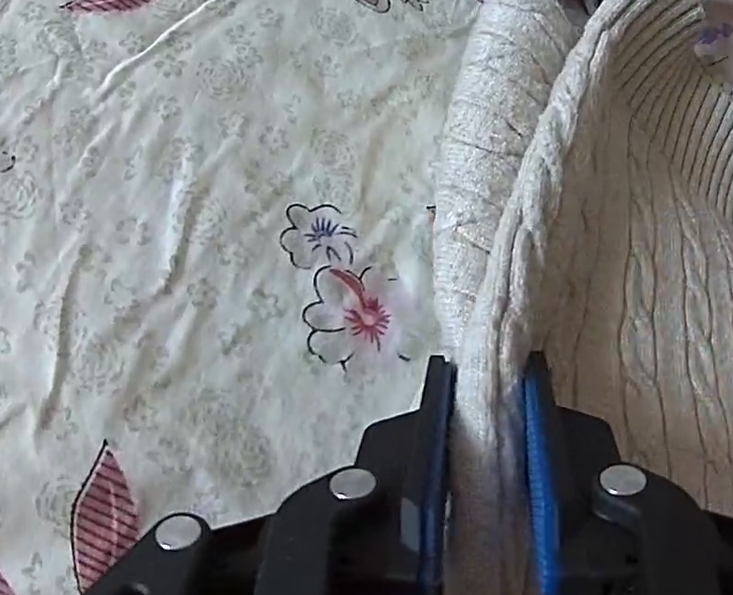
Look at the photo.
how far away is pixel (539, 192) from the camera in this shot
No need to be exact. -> 12cm.
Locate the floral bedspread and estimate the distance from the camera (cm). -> (72, 186), 12cm
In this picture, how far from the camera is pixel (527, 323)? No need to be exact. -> 11cm.
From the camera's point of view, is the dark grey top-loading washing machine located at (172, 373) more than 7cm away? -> The camera can't see the dark grey top-loading washing machine from here.
